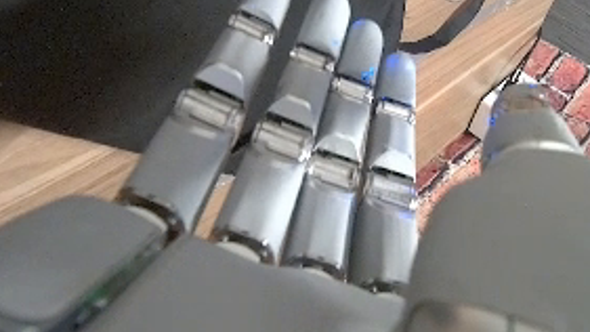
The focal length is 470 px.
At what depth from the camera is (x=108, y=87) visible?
23.0 cm

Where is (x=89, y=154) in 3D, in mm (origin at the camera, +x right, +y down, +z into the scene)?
(-106, -6, 264)

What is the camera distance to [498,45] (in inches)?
26.03

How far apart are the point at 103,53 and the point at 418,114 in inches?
17.56

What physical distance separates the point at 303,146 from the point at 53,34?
5.50 inches

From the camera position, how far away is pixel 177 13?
0.755 ft

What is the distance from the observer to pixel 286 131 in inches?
4.38

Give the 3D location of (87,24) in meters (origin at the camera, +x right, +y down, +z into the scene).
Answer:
(-0.084, -0.055, 0.207)

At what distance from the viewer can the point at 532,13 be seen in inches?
27.50

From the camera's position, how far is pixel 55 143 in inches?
9.67

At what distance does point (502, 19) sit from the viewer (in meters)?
0.613

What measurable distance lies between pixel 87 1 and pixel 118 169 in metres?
0.104

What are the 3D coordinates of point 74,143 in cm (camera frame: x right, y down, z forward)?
(-10.8, -1.1, 25.3)

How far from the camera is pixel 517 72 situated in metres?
0.737

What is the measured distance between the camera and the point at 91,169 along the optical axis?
270 millimetres
